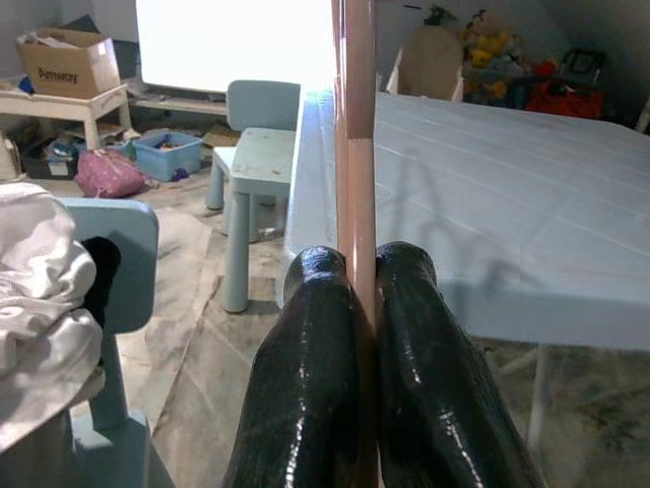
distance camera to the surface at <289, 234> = 27.5 centimeters.
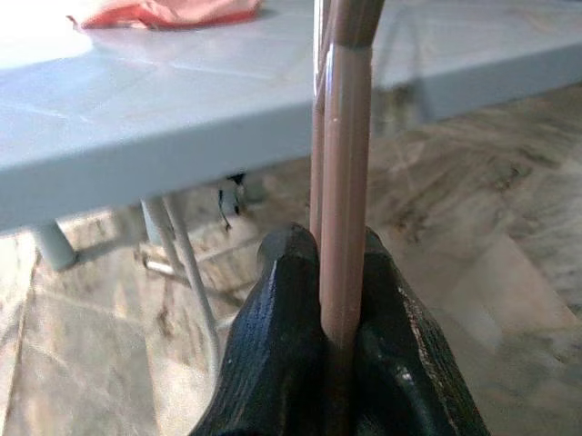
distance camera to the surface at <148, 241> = 122.1 centimeters.
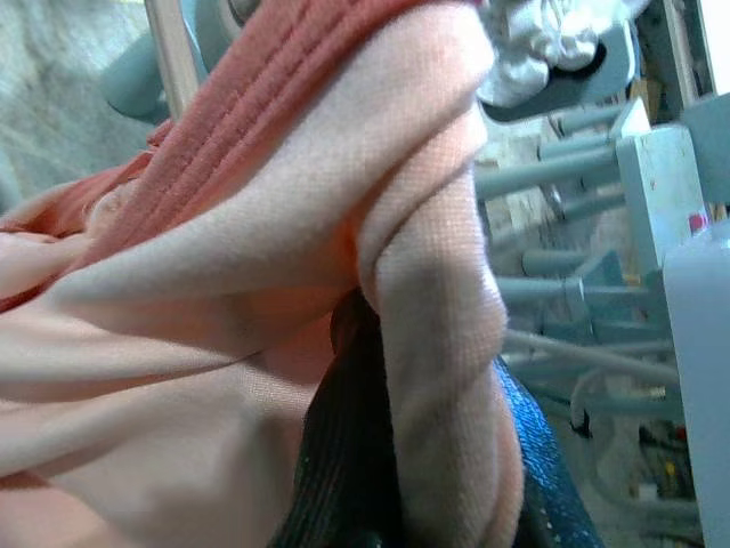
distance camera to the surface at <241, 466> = 10.2 centimeters.
